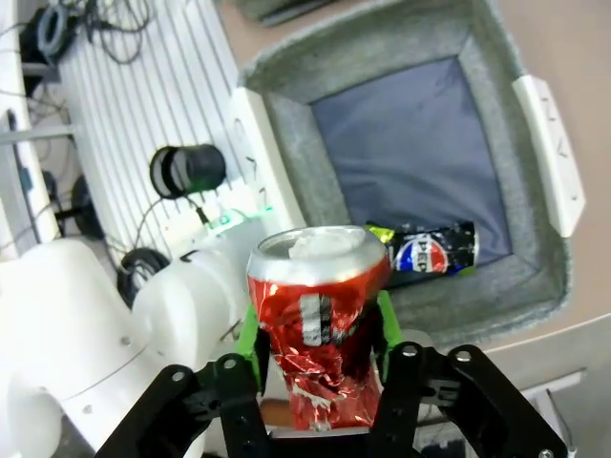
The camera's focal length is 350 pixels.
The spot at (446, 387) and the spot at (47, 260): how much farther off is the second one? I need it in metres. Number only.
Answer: 0.127
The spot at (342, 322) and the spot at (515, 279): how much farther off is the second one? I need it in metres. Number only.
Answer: 0.193
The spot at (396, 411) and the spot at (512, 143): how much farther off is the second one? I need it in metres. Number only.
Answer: 0.201
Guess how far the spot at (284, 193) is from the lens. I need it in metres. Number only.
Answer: 0.293
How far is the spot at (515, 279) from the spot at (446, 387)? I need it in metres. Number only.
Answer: 0.272
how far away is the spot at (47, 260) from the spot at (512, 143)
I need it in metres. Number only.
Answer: 0.428
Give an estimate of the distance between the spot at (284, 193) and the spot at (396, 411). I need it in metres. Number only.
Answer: 0.229
